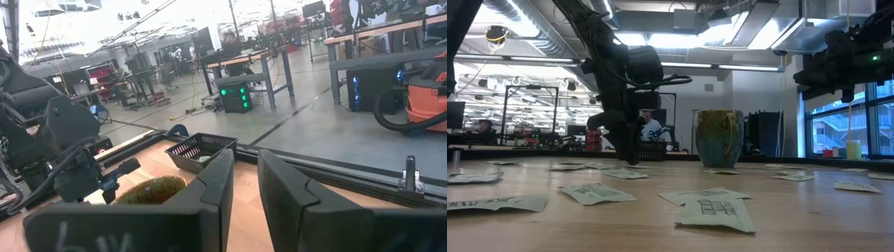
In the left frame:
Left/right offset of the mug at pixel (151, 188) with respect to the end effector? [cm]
10.5 left
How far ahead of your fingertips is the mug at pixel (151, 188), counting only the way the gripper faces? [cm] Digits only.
15.4
